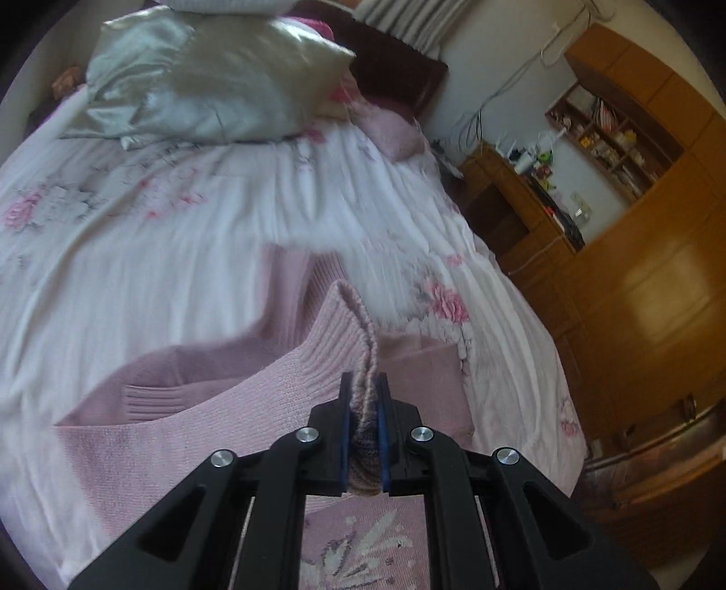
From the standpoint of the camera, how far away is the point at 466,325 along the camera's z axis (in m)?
0.534

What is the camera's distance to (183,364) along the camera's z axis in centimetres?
24.2

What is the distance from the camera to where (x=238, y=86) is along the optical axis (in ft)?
1.381

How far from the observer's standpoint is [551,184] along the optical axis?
1890 mm

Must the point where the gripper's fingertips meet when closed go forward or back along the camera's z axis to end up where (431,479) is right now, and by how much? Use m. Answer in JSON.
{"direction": "back", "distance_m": 0.070}

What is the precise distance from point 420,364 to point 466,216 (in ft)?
6.637

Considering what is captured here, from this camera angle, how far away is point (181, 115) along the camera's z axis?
38.5cm

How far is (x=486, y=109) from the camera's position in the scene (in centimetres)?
155.6

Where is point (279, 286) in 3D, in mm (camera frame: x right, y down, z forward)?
(-103, -27, 336)

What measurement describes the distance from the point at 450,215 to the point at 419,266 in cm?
38.6

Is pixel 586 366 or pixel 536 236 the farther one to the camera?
pixel 536 236

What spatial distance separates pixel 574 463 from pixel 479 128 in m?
2.233

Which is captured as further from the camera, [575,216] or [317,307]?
[575,216]

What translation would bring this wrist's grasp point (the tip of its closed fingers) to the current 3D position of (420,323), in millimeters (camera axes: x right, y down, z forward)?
(102, -7, 344)

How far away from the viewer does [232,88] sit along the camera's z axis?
1.365ft

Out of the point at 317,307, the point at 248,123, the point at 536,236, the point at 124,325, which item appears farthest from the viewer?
the point at 536,236

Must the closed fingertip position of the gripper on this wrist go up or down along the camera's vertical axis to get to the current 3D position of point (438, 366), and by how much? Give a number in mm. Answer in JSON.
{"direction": "down", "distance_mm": 59}

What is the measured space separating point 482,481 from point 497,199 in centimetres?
231.8

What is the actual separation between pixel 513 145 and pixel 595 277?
138.9 centimetres

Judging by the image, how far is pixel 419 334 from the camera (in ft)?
1.461

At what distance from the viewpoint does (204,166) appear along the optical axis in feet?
1.355

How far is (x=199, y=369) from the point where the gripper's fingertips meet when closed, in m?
0.211

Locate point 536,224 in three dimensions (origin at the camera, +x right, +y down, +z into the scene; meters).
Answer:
(1.191, -0.571, 1.569)

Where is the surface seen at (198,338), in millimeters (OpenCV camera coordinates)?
(-191, 36, 285)

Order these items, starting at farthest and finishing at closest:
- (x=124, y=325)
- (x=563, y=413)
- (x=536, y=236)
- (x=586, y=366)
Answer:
(x=536, y=236) → (x=586, y=366) → (x=563, y=413) → (x=124, y=325)

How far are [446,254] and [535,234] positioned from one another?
54.70 inches

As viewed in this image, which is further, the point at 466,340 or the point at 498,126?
the point at 498,126
